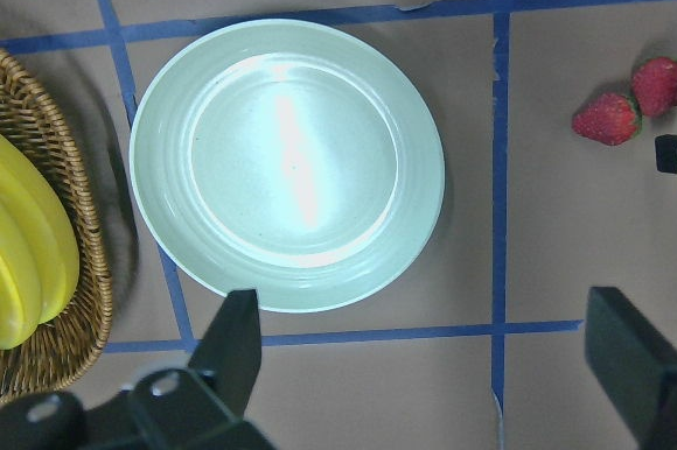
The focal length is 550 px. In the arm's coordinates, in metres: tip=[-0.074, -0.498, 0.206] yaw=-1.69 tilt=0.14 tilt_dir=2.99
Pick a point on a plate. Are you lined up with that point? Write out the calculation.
Plate: pixel (286, 155)
Going straight down, the gripper lands at: (408, 127)
Gap right in the image ≈ -0.079 m
Gap up in the image ≈ -0.021 m
Image right, in the arm's axes = (cos(yaw), sin(yaw)) = (cos(-1.69), sin(-1.69)) = (-0.119, -0.993)
Image up, in the arm's axes = (-sin(yaw), cos(yaw)) = (0.993, -0.119)
Move = gap right × image right + gap up × image up = -0.079 × (-0.119, -0.993) + (-0.021) × (0.993, -0.119) = (-0.011, 0.081) m
Target = tip + move = (-0.074, -0.498) + (-0.011, 0.081) = (-0.085, -0.417) m
Length of the move = √((-0.011)² + 0.081²) = 0.082 m
Lined up (within 0.02 m)? 0.082 ≥ 0.02, so no
